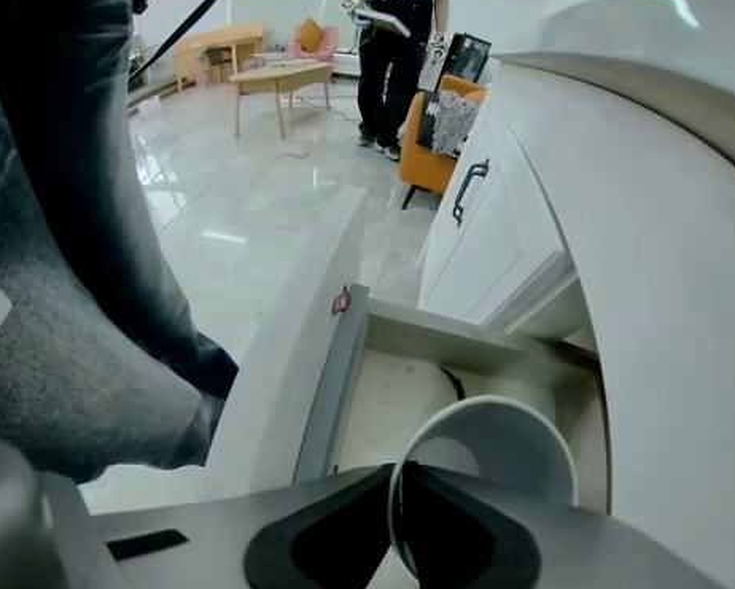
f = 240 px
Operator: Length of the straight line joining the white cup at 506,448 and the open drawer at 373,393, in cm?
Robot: 12cm
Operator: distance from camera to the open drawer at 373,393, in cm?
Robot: 19cm
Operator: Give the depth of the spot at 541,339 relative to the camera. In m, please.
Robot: 0.18m
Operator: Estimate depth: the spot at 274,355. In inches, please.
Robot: 3in
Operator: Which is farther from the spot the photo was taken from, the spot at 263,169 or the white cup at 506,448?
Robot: The spot at 263,169
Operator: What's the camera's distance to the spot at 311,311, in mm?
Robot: 88mm
